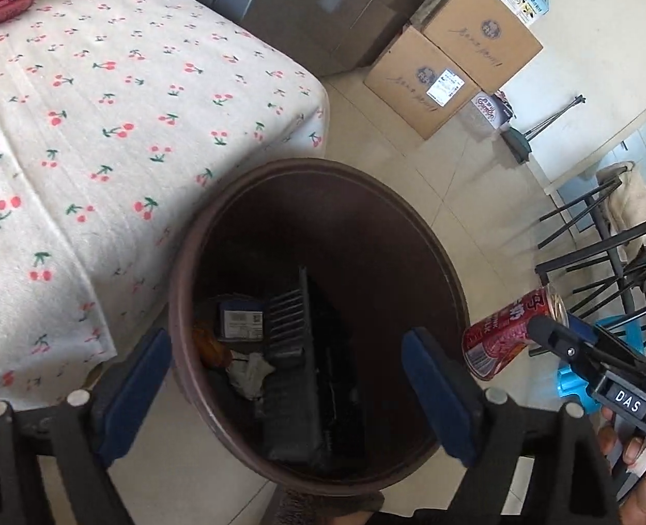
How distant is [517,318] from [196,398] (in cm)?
21.5

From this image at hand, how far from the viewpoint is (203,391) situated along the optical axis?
0.459 feet

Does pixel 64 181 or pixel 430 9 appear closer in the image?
pixel 64 181

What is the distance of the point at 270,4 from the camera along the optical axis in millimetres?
362

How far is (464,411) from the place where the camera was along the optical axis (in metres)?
0.07

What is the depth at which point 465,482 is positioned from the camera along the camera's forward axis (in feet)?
0.17

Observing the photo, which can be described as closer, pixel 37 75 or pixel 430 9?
pixel 37 75

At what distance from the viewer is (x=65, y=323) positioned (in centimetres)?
10.6

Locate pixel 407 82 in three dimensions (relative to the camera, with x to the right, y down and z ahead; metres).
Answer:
(0.312, -0.618, 0.955)

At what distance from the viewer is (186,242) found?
16.7 centimetres

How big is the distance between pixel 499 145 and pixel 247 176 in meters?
2.19

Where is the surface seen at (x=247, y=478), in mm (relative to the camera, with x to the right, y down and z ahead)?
(-99, 316, 374)

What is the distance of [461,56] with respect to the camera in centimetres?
82.1

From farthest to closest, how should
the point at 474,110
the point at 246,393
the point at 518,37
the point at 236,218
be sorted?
1. the point at 474,110
2. the point at 518,37
3. the point at 246,393
4. the point at 236,218

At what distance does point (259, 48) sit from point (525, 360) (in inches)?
45.97

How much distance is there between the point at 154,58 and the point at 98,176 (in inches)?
4.93

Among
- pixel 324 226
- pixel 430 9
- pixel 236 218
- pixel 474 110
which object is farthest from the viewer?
pixel 474 110

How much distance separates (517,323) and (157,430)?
42.1cm

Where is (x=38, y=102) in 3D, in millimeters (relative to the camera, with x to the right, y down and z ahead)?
(-164, -94, 111)

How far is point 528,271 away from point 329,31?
1.24 meters

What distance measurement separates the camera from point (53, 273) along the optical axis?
0.305 ft

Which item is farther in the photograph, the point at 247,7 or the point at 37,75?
the point at 247,7

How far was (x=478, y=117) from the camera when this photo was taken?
1842 mm
